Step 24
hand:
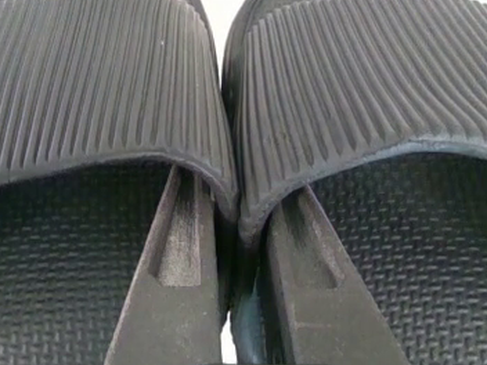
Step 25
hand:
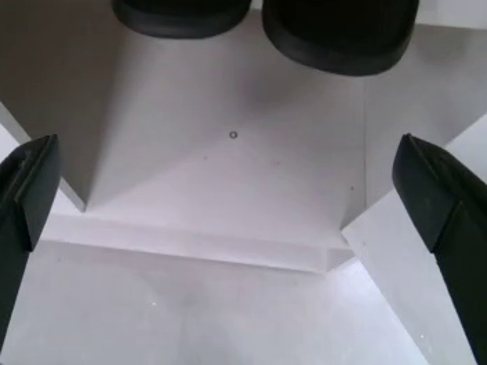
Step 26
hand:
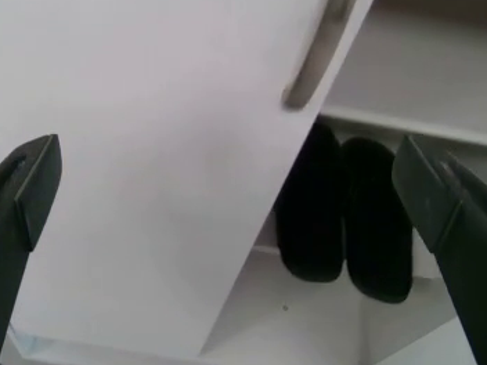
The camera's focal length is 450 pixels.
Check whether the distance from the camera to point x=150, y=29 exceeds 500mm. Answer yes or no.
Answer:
No.
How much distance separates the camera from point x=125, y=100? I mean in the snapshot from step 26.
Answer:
Roughly 305mm.
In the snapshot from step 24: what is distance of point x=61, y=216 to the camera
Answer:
Roughly 110mm.
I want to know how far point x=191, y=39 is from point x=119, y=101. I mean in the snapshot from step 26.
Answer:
Roughly 72mm.
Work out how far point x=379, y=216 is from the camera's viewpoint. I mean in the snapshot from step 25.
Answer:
Roughly 346mm.
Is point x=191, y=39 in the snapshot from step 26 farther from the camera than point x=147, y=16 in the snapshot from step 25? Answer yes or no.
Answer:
Yes.
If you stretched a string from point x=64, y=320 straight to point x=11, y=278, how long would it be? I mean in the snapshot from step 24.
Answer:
Roughly 18mm.
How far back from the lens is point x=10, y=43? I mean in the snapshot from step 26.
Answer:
Roughly 271mm.
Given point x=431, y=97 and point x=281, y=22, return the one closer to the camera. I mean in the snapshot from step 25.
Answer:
Point x=281, y=22.
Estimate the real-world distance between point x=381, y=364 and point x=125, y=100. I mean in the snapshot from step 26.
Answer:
Roughly 515mm.
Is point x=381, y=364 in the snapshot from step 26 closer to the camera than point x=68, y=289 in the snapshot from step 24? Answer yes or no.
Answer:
No.
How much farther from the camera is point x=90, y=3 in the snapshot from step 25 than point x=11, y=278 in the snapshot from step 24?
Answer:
349mm.
